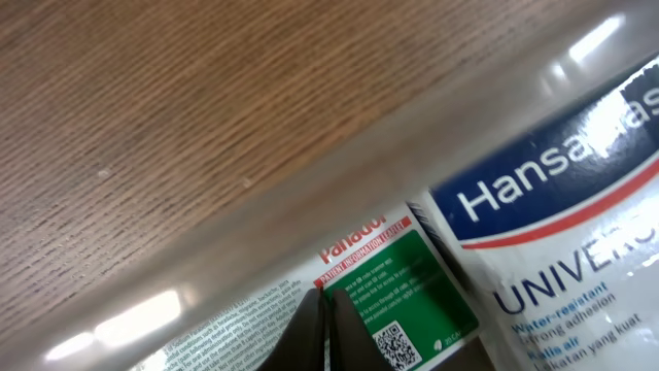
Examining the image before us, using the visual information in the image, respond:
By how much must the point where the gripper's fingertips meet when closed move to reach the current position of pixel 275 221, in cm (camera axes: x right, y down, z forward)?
(-1.9, -2.1, 2.7)

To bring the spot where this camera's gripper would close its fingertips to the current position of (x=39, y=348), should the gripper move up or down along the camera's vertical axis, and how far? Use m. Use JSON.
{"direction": "down", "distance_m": 0.024}

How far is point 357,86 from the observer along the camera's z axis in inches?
4.92

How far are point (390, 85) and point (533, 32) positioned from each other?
0.200 feet

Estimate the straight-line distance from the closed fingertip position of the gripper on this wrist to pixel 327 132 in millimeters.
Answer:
61

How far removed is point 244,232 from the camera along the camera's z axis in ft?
0.40

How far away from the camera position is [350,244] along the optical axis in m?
0.09

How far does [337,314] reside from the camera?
0.08 metres

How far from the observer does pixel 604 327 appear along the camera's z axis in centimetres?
8.0

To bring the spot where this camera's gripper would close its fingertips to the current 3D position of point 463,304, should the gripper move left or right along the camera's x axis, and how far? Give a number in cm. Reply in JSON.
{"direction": "right", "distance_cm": 3.8}

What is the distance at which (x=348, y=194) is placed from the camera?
12.3 cm

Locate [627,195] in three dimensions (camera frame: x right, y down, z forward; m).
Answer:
(0.072, 0.002, 0.080)

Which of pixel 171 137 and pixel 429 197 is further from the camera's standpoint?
pixel 171 137

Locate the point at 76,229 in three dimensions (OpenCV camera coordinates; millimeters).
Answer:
(-90, 15, 118)

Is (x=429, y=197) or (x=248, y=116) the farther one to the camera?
(x=248, y=116)

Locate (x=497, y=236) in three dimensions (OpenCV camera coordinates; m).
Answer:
(0.040, 0.012, 0.080)

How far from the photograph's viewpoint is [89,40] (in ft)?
0.39

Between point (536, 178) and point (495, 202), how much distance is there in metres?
0.01

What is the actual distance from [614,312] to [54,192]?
6.83 inches

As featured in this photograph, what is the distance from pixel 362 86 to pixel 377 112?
1.1 cm

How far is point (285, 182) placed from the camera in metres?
0.12

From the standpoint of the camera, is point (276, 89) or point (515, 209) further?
point (276, 89)

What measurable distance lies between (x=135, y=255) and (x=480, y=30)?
0.15 m

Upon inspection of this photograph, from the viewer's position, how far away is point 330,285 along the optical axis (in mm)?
94

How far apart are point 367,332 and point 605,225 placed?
0.208 ft
